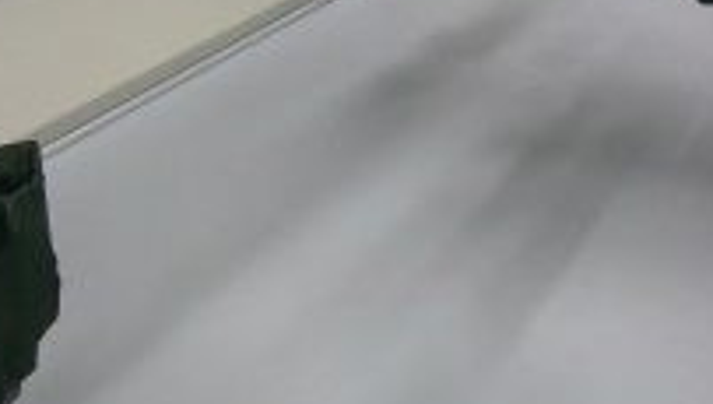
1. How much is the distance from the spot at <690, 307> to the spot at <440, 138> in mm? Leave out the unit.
116
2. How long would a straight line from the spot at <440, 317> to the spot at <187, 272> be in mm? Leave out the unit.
84
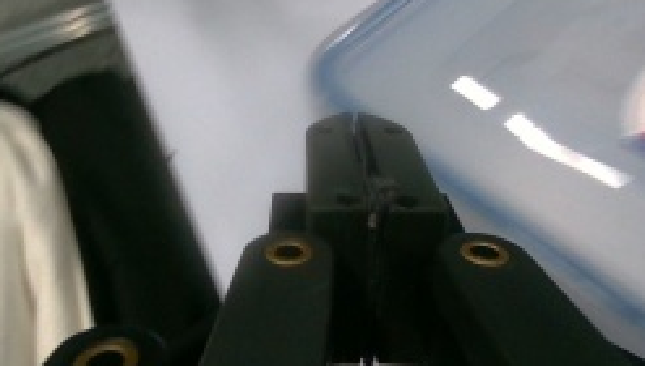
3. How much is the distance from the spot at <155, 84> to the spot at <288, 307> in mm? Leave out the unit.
197
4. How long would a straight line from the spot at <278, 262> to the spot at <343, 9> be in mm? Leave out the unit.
209
